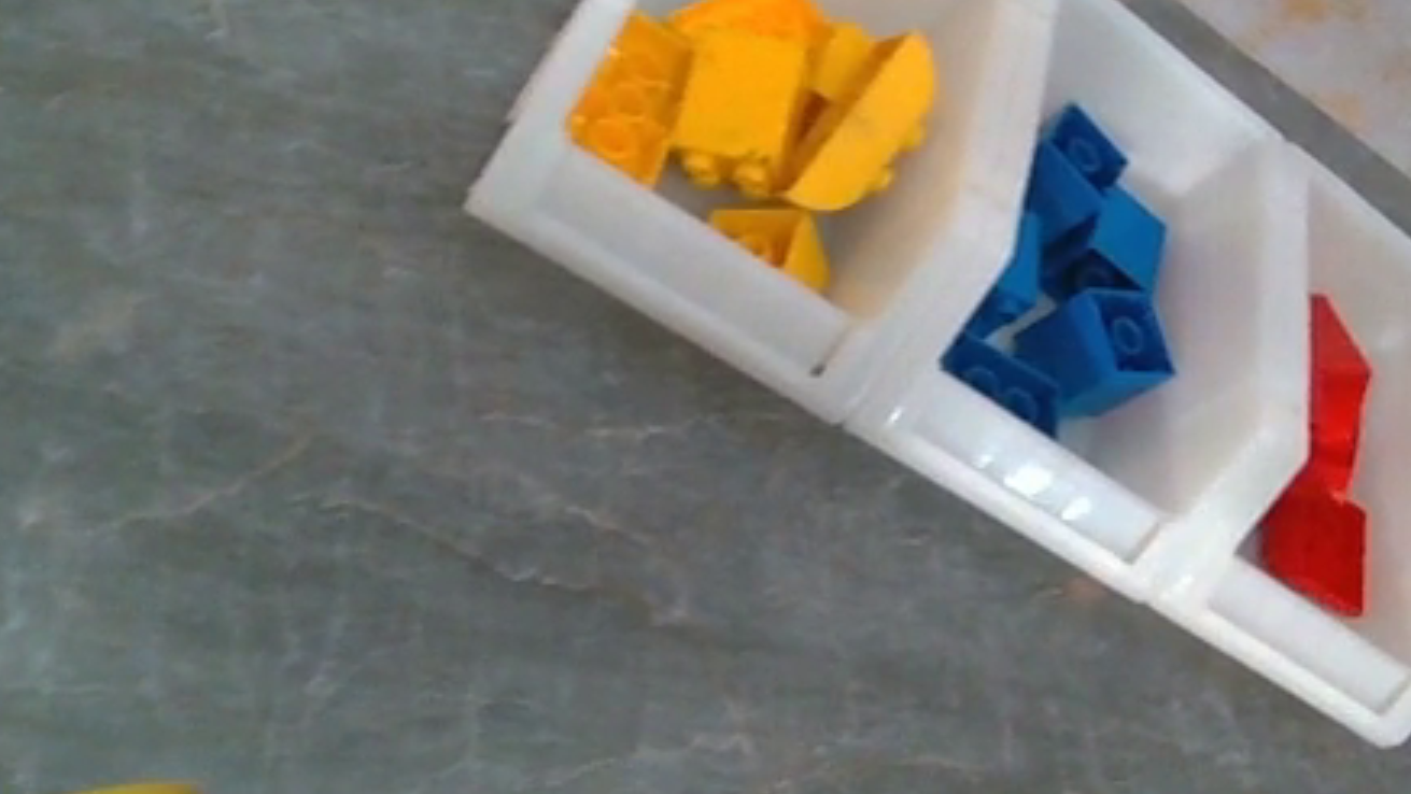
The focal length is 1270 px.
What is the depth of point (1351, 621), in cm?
47.4
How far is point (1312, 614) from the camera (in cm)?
41.7
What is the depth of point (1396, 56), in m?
0.684
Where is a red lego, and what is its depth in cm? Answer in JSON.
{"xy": [1315, 534], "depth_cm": 47.4}
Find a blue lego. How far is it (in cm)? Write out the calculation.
Location: (1099, 346)
Endpoints: (1047, 377), (1156, 319)
Span in the image = √((1156 - 1047)² + (377 - 319)²) = 123 px
Actual span ≈ 4.4 cm
Depth = focal length · actual span / span in the image = 1270 · 4.4 / 123 = 45.4 cm
